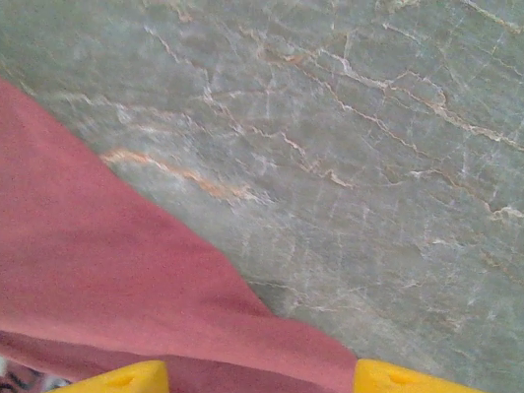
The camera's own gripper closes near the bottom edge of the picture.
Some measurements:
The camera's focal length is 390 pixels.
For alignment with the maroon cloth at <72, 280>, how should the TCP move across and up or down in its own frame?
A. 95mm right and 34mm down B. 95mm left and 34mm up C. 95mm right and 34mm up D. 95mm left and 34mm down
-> D
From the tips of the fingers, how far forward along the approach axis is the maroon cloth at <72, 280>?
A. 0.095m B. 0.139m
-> A
